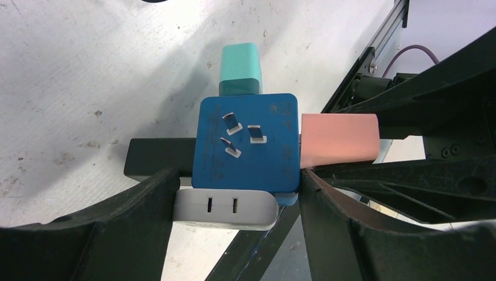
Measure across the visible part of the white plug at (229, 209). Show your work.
Real span ≈ 5.3 cm
Edges: (173, 207), (278, 211)
Apparent span = √((278 - 173)² + (211 - 207)²) = 105 px
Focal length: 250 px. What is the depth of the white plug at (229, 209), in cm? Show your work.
Distance from the camera = focal length · real span / apparent span = 250 · 5.3 / 105 = 12.6 cm
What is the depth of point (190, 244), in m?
0.26
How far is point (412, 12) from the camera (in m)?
0.59
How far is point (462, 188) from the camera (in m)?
0.11
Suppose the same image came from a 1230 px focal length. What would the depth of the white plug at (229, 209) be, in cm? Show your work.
Distance from the camera = focal length · real span / apparent span = 1230 · 5.3 / 105 = 62.1 cm
